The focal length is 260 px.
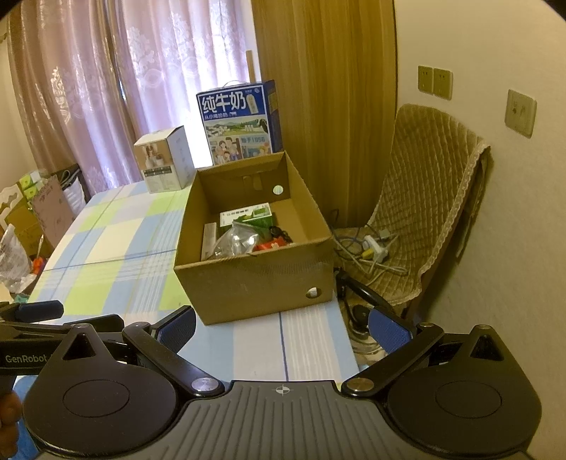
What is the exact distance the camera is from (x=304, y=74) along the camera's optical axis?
75.0cm

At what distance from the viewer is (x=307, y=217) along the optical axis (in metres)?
0.487

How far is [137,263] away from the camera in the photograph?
548 mm

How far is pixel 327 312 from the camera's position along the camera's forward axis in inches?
15.78

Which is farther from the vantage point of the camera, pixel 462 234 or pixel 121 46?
pixel 121 46

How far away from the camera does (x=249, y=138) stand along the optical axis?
2.435 ft

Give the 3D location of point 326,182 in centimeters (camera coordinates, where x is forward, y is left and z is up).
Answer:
(102.9, -17.8, 25.3)

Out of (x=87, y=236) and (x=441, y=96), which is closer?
(x=441, y=96)

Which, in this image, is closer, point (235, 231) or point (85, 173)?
point (235, 231)

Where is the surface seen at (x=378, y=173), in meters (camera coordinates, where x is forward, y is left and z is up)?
(1.034, -0.404, 0.304)

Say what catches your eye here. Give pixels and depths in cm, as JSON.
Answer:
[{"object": "pale flat slip", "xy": [208, 241], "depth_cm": 50.3}, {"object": "quilted tan chair", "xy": [432, 198], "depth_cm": 68.0}, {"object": "plug", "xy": [373, 245], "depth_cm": 91.5}]

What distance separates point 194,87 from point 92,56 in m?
0.782

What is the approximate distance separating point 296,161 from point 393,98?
457 millimetres

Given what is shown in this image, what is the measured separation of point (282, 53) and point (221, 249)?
680 mm

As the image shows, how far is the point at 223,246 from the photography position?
1.517 feet

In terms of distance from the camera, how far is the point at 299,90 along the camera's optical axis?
2.577 feet

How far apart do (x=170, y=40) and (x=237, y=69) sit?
484mm

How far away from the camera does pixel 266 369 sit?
1.111 ft
